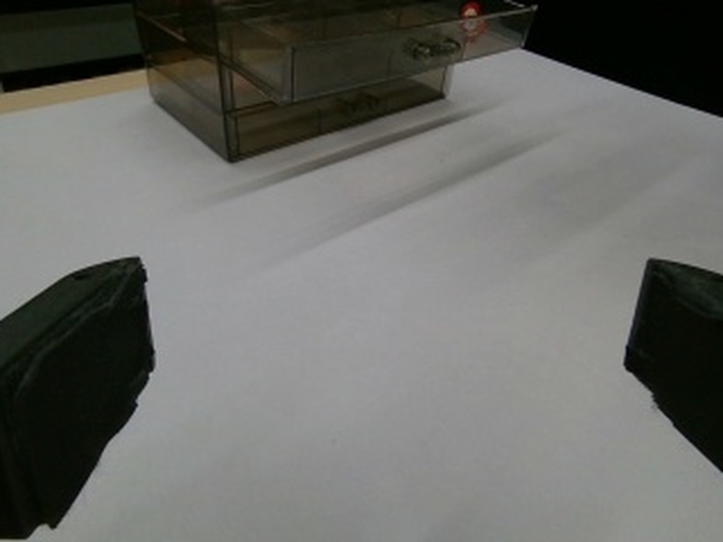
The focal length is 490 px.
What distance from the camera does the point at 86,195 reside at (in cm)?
30.6

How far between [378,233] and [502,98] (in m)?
0.271

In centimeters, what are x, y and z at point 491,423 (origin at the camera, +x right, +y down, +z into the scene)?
(5.5, 6.5, 20.7)

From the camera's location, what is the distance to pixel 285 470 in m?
0.184

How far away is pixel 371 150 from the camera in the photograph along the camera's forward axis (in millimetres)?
381

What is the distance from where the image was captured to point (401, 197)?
33.3 cm

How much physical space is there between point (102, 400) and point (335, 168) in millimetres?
297

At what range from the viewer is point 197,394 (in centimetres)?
20.6

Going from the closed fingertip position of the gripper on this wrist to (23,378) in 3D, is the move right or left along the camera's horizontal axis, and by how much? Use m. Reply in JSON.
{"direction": "left", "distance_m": 0.050}

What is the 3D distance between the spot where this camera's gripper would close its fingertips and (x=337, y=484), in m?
0.101

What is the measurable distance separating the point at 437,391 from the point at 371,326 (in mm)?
47

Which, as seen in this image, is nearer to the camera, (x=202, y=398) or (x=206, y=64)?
(x=202, y=398)

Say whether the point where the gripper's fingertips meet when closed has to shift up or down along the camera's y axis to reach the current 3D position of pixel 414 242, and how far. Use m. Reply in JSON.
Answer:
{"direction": "up", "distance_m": 0.025}

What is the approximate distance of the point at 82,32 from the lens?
1.474m

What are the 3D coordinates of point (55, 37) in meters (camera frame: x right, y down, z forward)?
(-0.905, -0.691, 1.430)

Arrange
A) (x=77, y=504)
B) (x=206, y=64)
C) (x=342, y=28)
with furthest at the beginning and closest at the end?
1. (x=342, y=28)
2. (x=206, y=64)
3. (x=77, y=504)

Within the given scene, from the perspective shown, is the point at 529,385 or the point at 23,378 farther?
the point at 529,385

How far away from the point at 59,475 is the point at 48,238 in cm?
25.0

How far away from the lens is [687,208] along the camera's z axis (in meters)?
0.354

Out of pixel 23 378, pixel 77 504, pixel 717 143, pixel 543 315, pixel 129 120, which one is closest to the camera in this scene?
pixel 23 378

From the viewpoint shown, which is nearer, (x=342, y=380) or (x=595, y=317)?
(x=342, y=380)

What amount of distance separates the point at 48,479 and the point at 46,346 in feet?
0.058

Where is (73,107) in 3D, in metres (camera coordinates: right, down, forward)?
(-0.235, -0.134, 0.396)

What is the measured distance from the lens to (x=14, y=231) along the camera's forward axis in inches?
10.79

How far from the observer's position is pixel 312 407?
8.10 inches

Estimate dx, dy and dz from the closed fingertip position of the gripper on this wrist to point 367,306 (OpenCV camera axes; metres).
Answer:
(-0.006, 0.011, 0.139)

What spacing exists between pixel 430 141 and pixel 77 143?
0.877 feet
